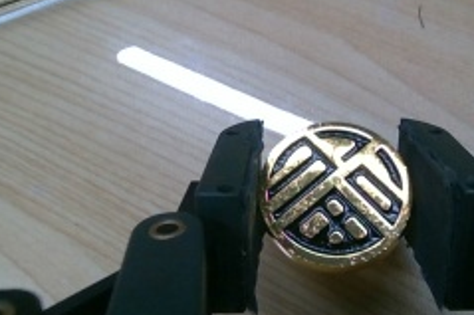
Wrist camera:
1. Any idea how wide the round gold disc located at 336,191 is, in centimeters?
2.7 centimeters
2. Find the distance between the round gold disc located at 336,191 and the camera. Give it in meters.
0.077 meters
